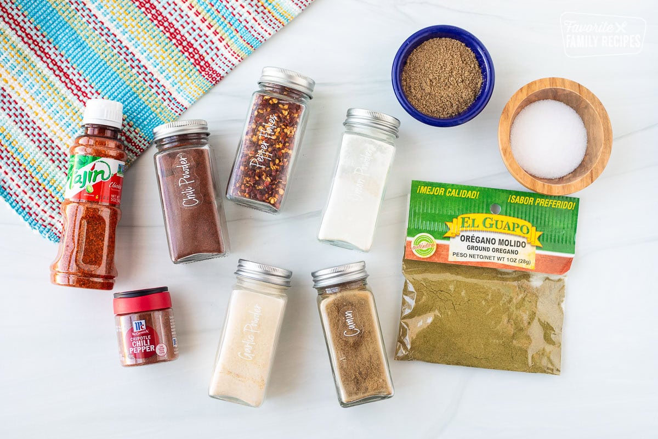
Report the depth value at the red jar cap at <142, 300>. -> 46.6 cm
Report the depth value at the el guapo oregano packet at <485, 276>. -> 50.4 cm
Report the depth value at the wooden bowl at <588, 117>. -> 48.0 cm
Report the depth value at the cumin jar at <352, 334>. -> 46.4 cm
